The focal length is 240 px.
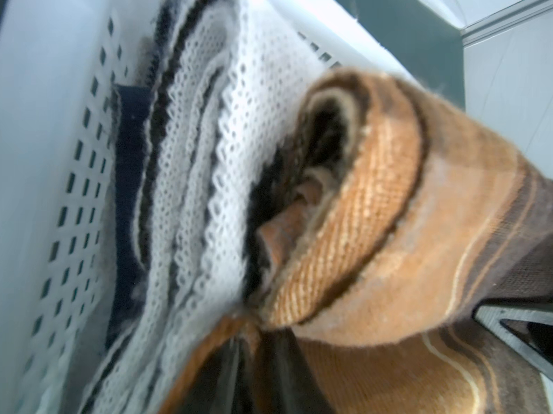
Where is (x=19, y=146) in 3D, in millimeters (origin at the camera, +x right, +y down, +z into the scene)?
(-68, -15, 56)

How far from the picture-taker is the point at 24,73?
55 mm

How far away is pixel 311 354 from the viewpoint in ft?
0.321

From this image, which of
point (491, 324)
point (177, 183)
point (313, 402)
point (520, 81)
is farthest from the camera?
point (520, 81)

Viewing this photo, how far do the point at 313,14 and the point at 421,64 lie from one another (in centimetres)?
40.9

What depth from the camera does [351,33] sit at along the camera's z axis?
13.4cm

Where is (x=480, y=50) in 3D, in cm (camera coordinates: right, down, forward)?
(44.3, -32.1, 54.5)

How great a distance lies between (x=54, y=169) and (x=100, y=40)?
0.136ft

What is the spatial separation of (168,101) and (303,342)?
0.321ft

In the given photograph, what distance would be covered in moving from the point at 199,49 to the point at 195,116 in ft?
0.069

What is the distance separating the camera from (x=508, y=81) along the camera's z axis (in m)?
0.520

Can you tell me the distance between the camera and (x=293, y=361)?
0.066 meters

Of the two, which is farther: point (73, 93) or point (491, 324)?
point (491, 324)

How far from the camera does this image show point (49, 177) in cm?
6.3

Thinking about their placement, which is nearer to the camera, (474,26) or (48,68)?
(48,68)

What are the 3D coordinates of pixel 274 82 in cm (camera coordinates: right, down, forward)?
(-0.1, -3.6, 7.2)

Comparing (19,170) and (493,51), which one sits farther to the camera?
(493,51)

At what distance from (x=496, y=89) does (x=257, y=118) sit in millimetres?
695

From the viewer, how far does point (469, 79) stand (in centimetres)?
56.2

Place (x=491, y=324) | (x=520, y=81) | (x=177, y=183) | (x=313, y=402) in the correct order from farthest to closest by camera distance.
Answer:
(x=520, y=81) → (x=491, y=324) → (x=177, y=183) → (x=313, y=402)

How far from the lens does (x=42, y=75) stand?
5.8 cm

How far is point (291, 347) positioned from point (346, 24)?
5.95 inches

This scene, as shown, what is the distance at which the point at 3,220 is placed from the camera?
5.6 cm
